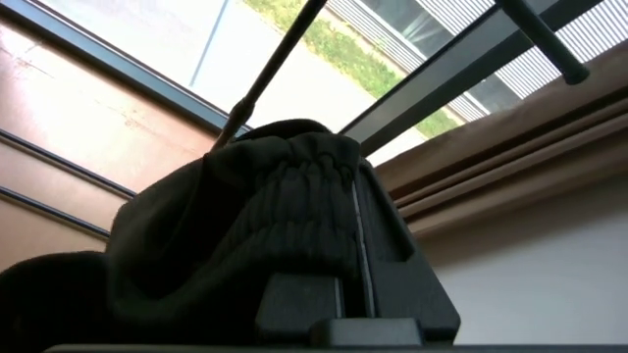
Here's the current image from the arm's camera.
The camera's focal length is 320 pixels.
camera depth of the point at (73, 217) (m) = 1.033
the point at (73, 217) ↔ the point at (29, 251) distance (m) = 0.148
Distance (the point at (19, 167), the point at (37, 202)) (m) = 0.126
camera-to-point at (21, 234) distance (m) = 0.934
